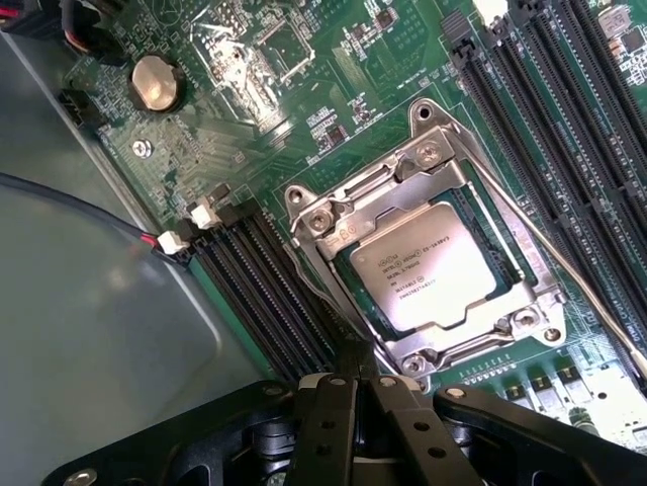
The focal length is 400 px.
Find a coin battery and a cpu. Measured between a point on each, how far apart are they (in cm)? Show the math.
Coin battery: at (155, 82), depth ≈ 15.4 cm
Cpu: at (430, 267), depth ≈ 14.6 cm
Difference in the image plane ≈ 12.7 cm
Depth difference = 15.4 - 14.6 = 0.8 cm
Distance = sqrt(difference in the image plane^2 + depth difference^2) = sqrt(12.7^2 + 0.8^2) = 12.7 cm
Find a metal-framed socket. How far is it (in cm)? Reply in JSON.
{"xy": [315, 217], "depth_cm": 15.3}
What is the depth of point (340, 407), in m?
0.10
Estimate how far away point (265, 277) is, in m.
0.17
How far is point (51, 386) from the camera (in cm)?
11.3
